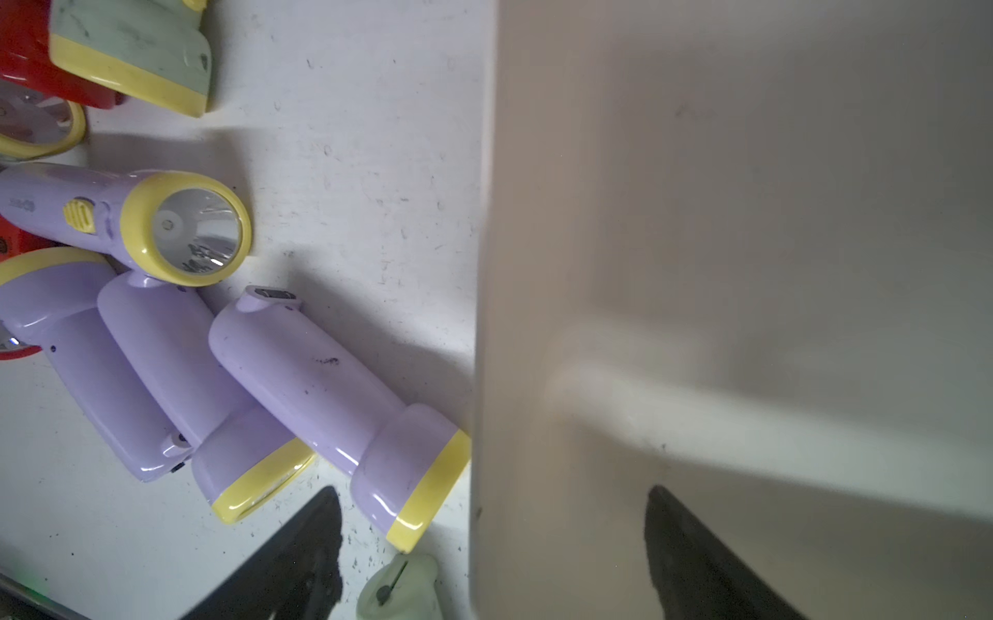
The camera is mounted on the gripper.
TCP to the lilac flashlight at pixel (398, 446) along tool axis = 3 cm
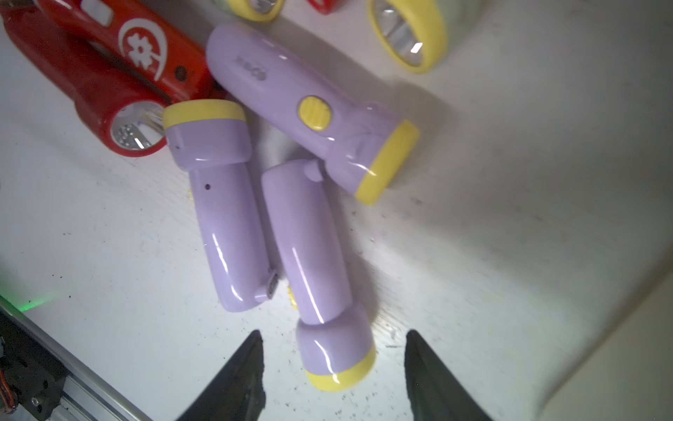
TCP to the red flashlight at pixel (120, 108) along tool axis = 9 cm
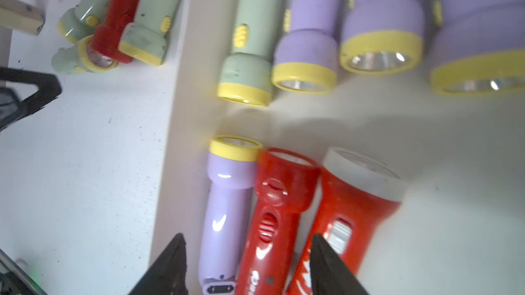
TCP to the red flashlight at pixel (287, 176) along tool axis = 5 cm
